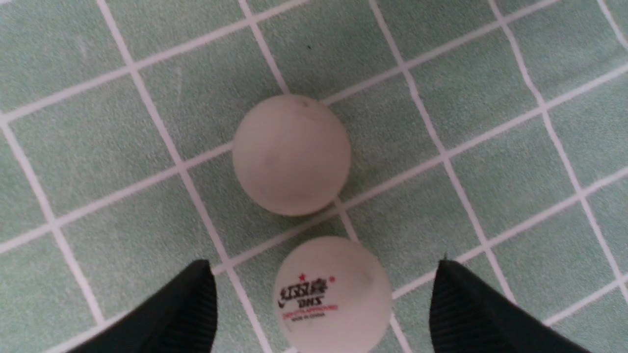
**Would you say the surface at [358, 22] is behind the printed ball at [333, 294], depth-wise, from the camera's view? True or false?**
true

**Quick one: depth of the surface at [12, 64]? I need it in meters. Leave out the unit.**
0.162

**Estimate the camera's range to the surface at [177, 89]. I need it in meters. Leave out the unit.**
0.170

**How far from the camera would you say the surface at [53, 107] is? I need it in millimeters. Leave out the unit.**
163

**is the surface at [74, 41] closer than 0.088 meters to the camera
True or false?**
false

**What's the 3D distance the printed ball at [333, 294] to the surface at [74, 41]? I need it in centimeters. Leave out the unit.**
13.3

